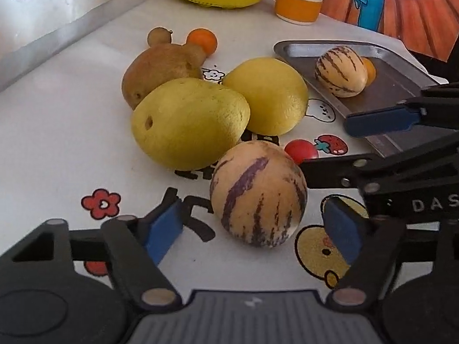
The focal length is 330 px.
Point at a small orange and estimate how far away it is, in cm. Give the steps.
Location: (201, 36)
Opposite edges: (190, 31), (216, 48)
Size in the image = √((216 - 190)² + (48 - 31)²) = 31 px
Physical size ≈ 3.2 cm
Depth = focal length · physical size / size in the image = 330 · 3.2 / 31 = 34.1 cm
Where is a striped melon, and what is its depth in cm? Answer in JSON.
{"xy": [257, 187], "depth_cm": 14.1}
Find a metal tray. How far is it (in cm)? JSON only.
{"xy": [398, 80], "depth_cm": 39.6}
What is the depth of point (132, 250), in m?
0.076
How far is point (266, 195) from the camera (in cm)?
14.0
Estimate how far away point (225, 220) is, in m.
0.148
